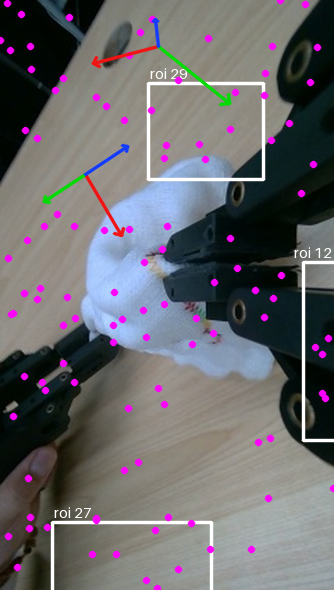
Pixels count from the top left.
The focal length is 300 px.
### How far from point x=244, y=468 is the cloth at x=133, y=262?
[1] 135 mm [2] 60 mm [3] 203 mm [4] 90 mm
1

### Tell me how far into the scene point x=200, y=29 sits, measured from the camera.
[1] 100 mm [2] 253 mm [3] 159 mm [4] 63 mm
2

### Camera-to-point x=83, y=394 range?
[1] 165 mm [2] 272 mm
2

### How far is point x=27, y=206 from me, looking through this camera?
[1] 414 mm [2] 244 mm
1

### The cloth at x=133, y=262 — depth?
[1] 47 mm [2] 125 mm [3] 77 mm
2

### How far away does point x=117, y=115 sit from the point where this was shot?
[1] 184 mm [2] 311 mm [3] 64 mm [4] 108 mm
2

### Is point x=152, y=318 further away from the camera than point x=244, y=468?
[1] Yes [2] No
2

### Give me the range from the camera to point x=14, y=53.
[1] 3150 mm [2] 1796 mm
2

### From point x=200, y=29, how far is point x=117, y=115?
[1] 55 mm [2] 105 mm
2

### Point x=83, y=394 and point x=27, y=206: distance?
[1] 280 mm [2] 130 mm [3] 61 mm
1

